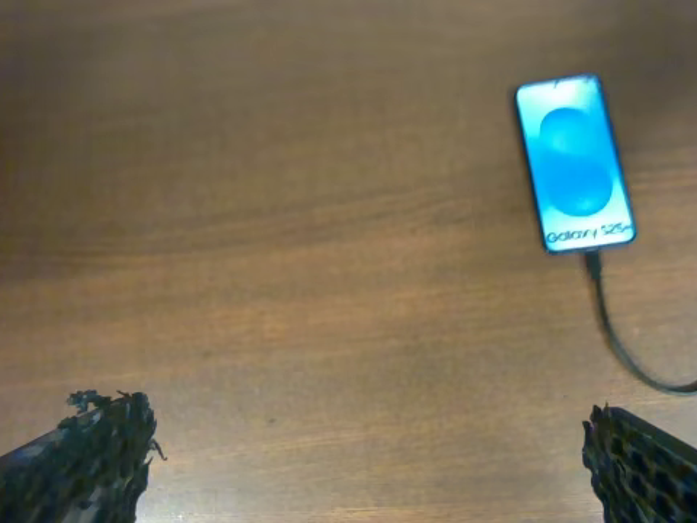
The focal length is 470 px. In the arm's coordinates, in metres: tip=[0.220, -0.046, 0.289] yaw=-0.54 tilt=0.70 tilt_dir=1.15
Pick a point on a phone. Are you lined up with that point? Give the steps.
Phone: pixel (575, 172)
Spot straight below the gripper: (413, 388)
Error right in the image ≈ 0.141 m
Error up in the image ≈ 0.181 m
Image right, in the arm's axes = (cos(yaw), sin(yaw)) = (cos(-0.54), sin(-0.54)) = (0.858, -0.514)
Image up, in the arm's axes = (-sin(yaw), cos(yaw)) = (0.514, 0.858)
Move = error right · image right + error up · image up = 0.141 · (0.858, -0.514) + 0.181 · (0.514, 0.858) = (0.214, 0.083) m
Target = tip + move = (0.220, -0.046) + (0.214, 0.083) = (0.434, 0.037) m
Distance to move = √(0.214² + 0.083²) = 0.230 m
Lined up (within 0.02 m)? 0.230 ≥ 0.02, so no
